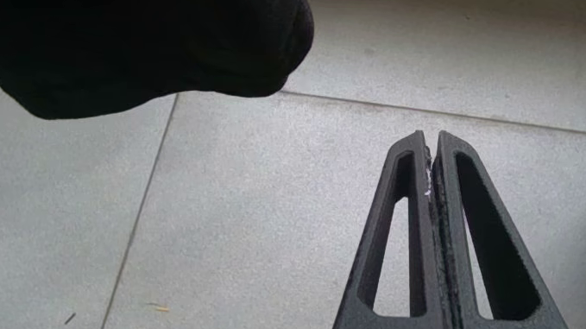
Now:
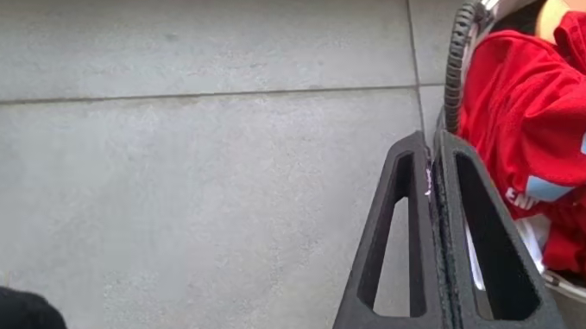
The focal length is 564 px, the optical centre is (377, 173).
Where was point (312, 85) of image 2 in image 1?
[495, 115]
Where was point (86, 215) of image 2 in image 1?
[258, 192]
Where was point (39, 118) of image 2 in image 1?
[241, 100]
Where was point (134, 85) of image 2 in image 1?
[328, 86]
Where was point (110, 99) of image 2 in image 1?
[305, 95]
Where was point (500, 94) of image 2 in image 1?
out of view
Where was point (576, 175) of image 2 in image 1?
out of view
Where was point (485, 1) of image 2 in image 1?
out of view
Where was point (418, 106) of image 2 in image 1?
out of view
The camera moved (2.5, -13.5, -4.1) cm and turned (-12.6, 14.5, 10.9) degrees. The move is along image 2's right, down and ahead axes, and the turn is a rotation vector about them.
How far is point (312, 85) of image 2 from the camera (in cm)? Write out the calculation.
Same point in image 1: (495, 115)
Lens distortion: small
Without the rotation = (495, 115) rotated by (12.6, -14.5, -10.9) degrees = (327, -22)
Parallax in y = -22 - 85 = -107 px
Pixels from centre = -22 - 173 = -195 px
Depth = (focal length * move down - pixels from centre * move ahead) / parallax = (564 * (-13.5) - (-195) * (-4.1)) / (-107) = (-7614 - 799.5) / (-107) = -8413.5 / (-107) = 78.6 cm
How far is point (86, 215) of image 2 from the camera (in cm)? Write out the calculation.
Same point in image 1: (258, 192)
Lens distortion: small
Without the rotation = (258, 192) rotated by (12.6, -14.5, -10.9) degrees = (89, 102)
Parallax in y = 102 - 215 = -113 px
Pixels from centre = 102 - 173 = -71 px
Depth = (focal length * move down - pixels from centre * move ahead) / parallax = (564 * (-13.5) - (-71) * (-4.1)) / (-113) = (-7614 - 291.1) / (-113) = -7905.1 / (-113) = 70.0 cm
